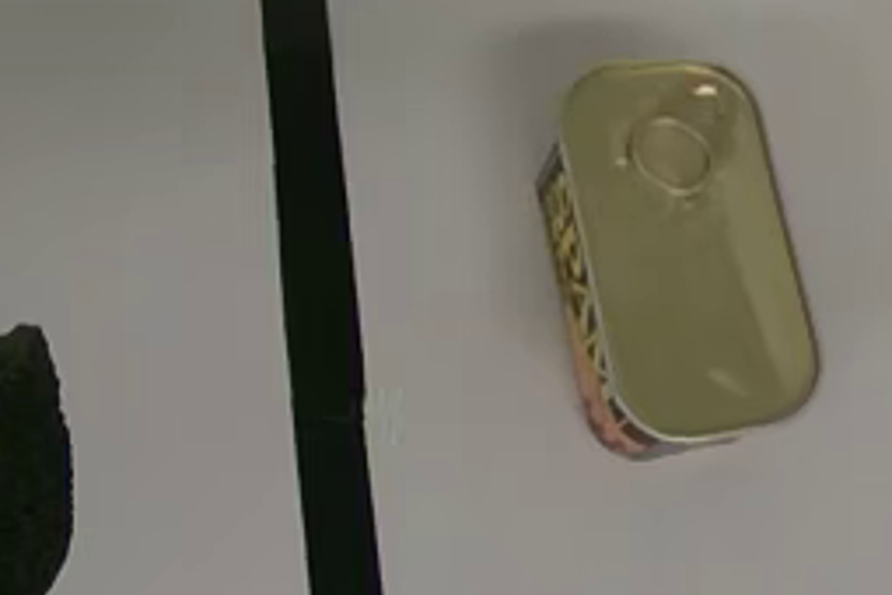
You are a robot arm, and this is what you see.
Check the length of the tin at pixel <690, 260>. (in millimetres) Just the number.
102

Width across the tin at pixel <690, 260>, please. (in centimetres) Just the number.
6.1

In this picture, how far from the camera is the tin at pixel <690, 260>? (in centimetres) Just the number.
35.3

